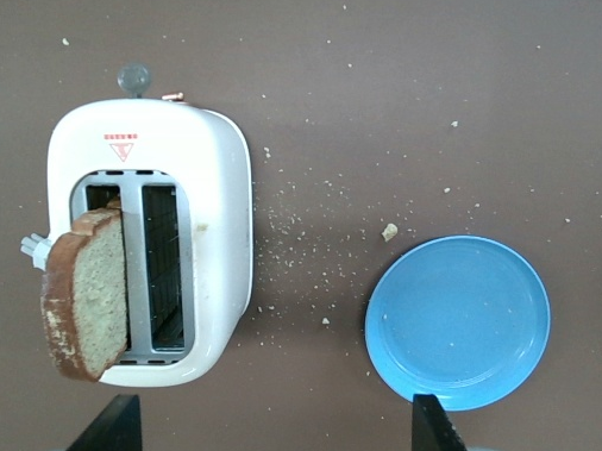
Q1. how far away is the toaster seen at (173, 158) from the blue plate seen at (458, 329)
Give it in mm. Format: JSON
A1. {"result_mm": 361}

Q2. how wide would u say the blue plate is
Give it in mm. Format: JSON
A2. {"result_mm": 197}

Q3. What is the distance between the camera and the blue plate? Give it in mm. Format: JSON
A3. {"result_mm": 514}

